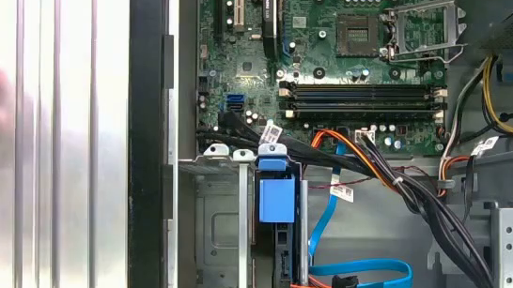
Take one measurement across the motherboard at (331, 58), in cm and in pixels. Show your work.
True size ≈ 24.1 cm
Opposite edges: (199, 58), (444, 59)
Size in the image = √((444 − 199)² + (59 − 58)²) = 245 px
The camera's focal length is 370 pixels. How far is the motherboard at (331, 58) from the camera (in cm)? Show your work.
Depth = focal length × true size ÷ size in the image = 370 × 24.1 ÷ 245 = 36.4 cm
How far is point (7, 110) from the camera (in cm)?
39.1
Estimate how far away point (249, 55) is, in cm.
37.1
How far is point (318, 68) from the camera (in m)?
0.368
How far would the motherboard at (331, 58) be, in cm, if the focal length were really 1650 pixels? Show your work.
Depth = focal length × true size ÷ size in the image = 1650 × 24.1 ÷ 245 = 162.3 cm
